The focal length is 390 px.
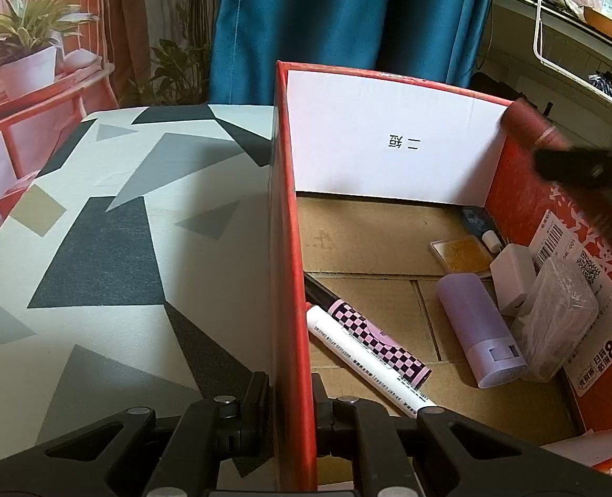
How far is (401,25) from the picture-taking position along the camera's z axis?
0.492m

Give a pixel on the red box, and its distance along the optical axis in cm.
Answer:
[395, 77], 28.0 cm

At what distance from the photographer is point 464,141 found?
1.033 feet

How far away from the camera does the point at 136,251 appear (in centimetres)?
27.9

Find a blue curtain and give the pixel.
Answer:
(343, 2)

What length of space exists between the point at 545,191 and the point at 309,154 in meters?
0.194

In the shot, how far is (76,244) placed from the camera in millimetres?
279

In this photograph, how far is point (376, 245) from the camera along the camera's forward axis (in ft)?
1.029

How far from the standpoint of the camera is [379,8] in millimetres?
469

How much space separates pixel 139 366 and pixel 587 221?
0.297 m

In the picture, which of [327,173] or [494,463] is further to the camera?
[327,173]

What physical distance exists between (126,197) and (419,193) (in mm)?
264

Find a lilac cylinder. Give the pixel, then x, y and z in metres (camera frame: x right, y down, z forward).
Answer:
(482, 329), at (0.114, 0.049, 0.232)

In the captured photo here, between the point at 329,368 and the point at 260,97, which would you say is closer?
the point at 329,368

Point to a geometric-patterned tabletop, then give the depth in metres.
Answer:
(106, 247), 0.279 metres

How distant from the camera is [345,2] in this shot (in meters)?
0.450

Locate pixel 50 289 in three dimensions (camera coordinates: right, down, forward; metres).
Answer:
(-0.184, 0.026, 0.242)

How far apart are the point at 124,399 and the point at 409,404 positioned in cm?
15.8

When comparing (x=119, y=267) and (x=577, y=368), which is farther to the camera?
(x=119, y=267)

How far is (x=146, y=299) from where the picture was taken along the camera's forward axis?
246 millimetres

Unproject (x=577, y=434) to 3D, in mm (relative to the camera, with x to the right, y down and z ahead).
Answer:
(185, 117, 196)
